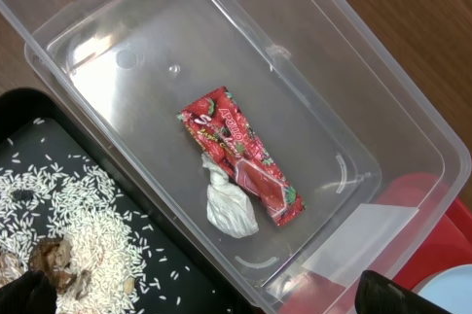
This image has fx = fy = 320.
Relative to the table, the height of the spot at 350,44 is 9 cm.
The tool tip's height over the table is 19 cm.
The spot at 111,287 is 0 cm above the table.
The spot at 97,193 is 0 cm above the table.
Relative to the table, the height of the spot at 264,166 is 2 cm.
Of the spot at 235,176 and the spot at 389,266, the spot at 389,266 is higher.
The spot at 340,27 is 9 cm above the table.
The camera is 29 cm above the table.
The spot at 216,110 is 2 cm above the table.
